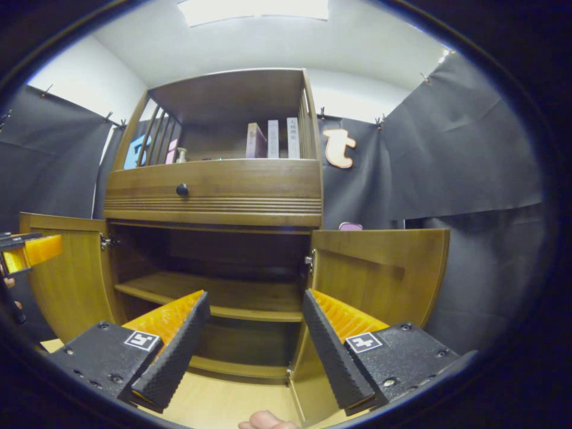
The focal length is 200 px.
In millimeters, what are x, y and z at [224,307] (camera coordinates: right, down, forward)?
(-129, 237, 363)

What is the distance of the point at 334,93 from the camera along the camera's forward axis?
113.1cm

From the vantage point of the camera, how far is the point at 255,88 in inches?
20.20

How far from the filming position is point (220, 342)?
48.7 cm

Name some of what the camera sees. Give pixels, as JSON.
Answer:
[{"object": "pale tabletop", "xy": [227, 401]}]

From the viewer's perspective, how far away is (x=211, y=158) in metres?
0.701

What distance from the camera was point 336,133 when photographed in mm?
970

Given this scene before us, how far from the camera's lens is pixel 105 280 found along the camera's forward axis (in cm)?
29.1

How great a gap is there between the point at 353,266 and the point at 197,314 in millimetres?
163

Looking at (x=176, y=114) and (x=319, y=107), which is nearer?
(x=176, y=114)

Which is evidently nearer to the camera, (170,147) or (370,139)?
(170,147)

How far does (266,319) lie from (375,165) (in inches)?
39.39

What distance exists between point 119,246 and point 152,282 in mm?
156

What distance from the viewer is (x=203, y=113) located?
2.100 feet

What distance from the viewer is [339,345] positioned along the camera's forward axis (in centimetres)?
6.6

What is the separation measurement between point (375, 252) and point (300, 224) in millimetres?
184

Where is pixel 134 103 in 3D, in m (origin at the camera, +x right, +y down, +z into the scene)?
(-1.160, -1.056, 0.908)

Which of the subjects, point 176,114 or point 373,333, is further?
point 176,114
